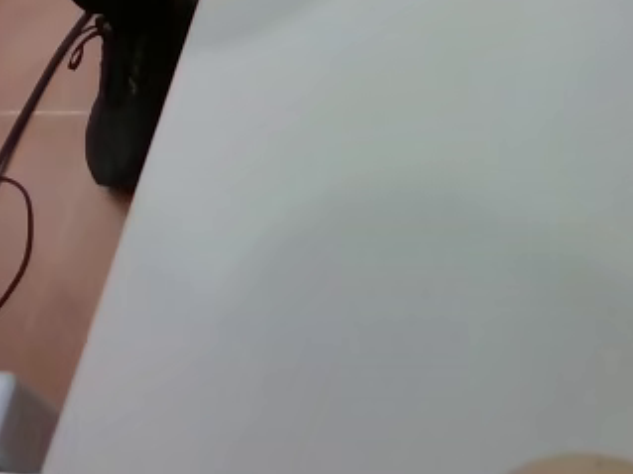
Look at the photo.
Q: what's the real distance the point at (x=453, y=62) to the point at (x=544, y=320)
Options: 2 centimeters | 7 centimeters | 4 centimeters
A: 7 centimeters
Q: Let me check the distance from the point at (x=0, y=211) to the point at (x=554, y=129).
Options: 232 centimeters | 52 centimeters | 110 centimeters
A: 110 centimeters
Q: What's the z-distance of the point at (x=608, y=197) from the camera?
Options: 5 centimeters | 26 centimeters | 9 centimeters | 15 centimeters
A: 26 centimeters
